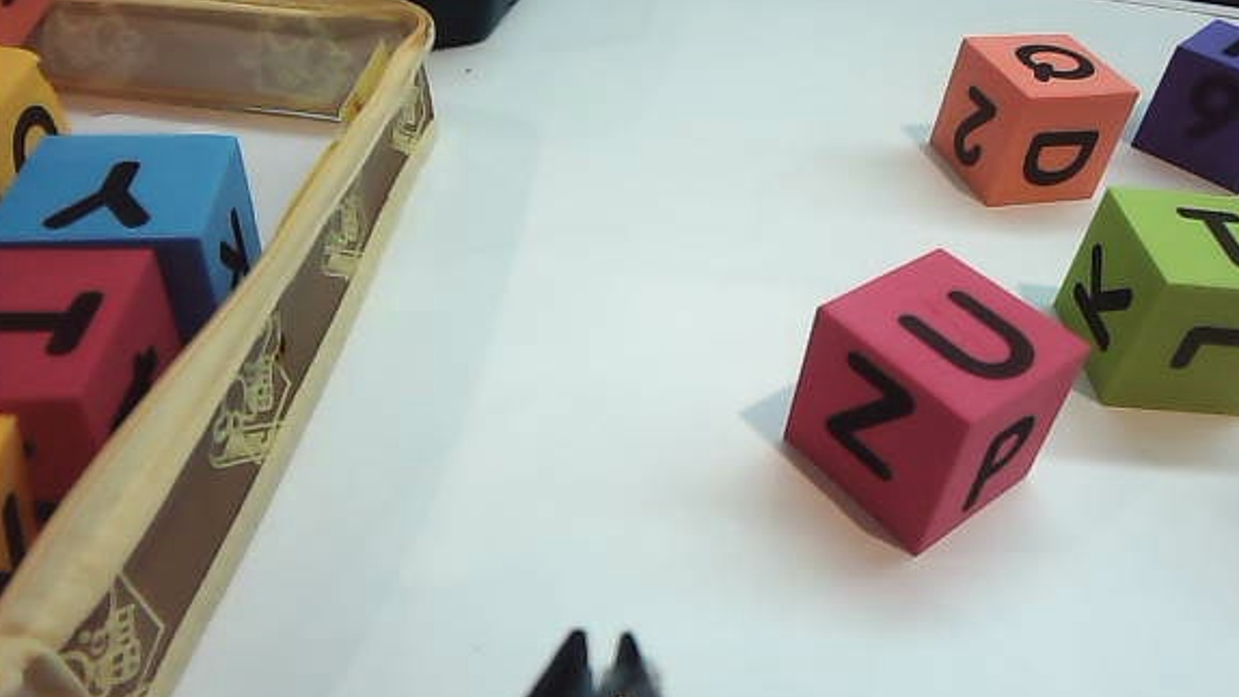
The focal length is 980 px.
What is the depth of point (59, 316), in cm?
21.4
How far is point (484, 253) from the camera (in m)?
0.332
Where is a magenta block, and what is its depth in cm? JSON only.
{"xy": [937, 378], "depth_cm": 23.4}
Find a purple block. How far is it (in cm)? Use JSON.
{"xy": [1233, 91], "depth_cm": 41.2}
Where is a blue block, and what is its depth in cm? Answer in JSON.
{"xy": [169, 195], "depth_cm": 25.3}
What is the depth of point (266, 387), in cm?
24.9
